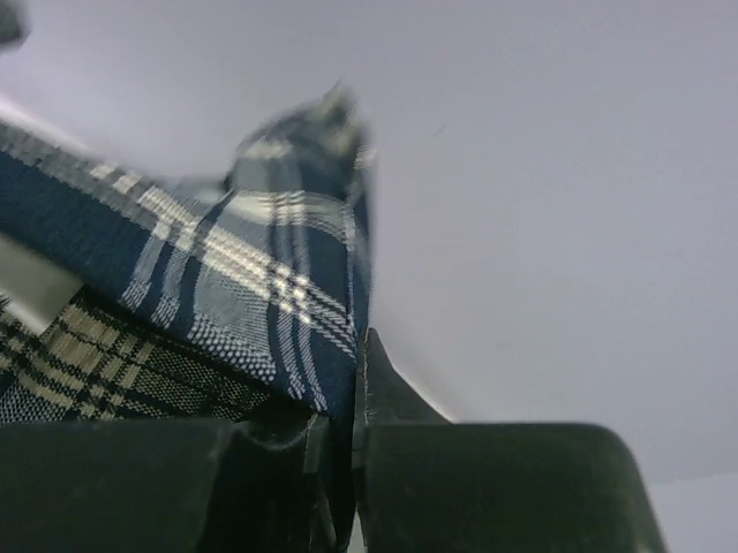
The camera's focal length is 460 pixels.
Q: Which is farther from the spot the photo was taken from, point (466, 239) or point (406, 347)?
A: Point (406, 347).
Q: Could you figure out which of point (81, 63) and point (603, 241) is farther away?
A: Point (81, 63).
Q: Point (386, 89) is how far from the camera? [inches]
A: 16.3 inches.
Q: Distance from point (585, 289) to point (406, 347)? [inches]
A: 10.3 inches.
